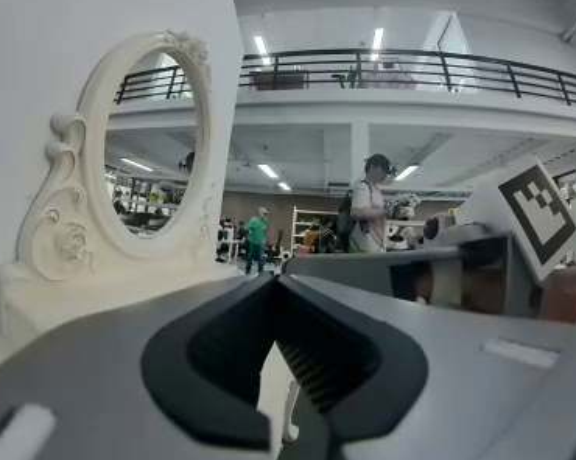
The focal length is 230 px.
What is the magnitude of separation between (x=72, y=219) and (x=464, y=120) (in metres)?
4.004

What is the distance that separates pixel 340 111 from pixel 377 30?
8.904ft

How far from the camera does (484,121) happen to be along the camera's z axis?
8.622 ft

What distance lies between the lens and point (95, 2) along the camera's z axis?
9.96 inches

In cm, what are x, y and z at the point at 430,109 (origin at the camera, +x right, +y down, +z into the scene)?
(201.8, -154.5, 268.9)

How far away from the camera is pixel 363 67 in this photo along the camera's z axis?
9.916 feet

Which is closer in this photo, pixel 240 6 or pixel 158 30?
pixel 158 30

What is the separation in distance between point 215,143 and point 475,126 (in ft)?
11.903

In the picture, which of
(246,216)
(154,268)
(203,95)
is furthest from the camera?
(246,216)

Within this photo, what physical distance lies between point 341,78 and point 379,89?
0.654 m

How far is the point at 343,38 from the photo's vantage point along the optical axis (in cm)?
372.4

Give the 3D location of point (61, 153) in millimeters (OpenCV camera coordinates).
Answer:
(-402, -109, 297)

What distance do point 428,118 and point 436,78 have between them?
99.5 centimetres

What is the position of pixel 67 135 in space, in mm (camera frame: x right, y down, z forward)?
(-412, -148, 308)

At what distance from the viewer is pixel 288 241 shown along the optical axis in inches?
263.00

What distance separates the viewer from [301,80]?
303.1 cm

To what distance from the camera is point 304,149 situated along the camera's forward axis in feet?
13.166

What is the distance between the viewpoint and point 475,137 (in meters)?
2.954

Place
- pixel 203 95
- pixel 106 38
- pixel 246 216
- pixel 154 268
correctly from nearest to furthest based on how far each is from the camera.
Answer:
pixel 106 38
pixel 154 268
pixel 203 95
pixel 246 216

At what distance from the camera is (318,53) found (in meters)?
2.999

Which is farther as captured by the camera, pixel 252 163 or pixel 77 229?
pixel 252 163

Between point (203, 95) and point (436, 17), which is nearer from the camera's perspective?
point (203, 95)

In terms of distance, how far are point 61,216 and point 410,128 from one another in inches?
140.14
